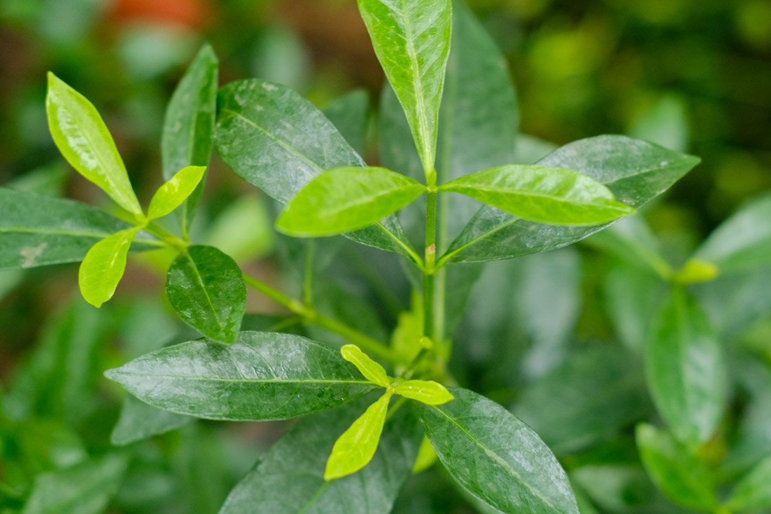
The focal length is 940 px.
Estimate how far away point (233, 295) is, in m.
0.172
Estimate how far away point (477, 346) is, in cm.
26.1
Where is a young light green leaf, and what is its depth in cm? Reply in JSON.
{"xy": [405, 9], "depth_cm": 16.9}
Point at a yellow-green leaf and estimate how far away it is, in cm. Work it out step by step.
Location: (87, 143)
Opposite edges: (47, 74), (136, 215)
Size in pixels = √((136 − 47)² + (215 − 74)²) = 167 px
Physical size ≈ 3.2 cm
Depth = focal length × physical size / size in pixels = 940 × 3.2 / 167 = 18.0 cm
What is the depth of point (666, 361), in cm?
23.1
